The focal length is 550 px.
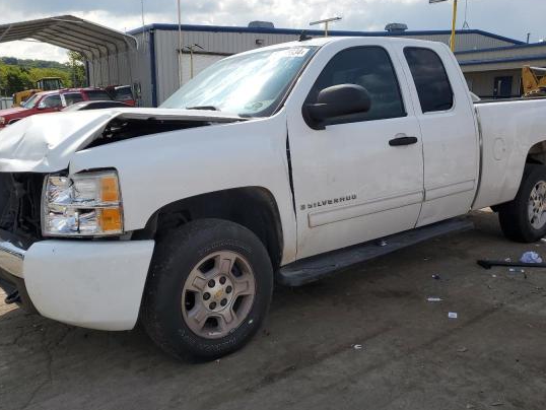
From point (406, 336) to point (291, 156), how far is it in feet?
4.68

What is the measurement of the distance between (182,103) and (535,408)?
130 inches

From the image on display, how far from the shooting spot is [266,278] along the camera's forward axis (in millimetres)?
3463

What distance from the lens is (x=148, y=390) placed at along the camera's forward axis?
3.06 metres

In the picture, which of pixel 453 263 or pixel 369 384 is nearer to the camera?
pixel 369 384

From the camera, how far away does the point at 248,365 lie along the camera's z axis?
331 centimetres

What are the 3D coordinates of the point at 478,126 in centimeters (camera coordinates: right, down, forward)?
(181, -69, 489)

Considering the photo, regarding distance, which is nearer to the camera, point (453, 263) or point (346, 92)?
point (346, 92)

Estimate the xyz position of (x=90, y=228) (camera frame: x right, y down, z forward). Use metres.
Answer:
(-0.95, 0.12, 2.86)

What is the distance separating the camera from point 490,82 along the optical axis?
107 ft

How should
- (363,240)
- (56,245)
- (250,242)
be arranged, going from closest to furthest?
(56,245) → (250,242) → (363,240)

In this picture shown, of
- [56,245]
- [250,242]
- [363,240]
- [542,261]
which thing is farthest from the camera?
[542,261]

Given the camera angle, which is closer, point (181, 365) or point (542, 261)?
point (181, 365)

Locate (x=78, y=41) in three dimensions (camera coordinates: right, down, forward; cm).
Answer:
(-993, -837, 2828)

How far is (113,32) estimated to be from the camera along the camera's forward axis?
79.0 ft

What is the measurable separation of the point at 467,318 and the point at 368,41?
222 cm

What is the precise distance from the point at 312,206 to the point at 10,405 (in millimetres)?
2112

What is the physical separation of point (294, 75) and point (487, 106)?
2153 millimetres

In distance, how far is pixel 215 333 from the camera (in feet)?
10.8

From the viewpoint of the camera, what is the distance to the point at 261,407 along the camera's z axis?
2871 mm

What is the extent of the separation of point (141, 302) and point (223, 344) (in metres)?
0.59

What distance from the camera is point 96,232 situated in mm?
2860

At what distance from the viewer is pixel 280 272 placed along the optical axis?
3.69m
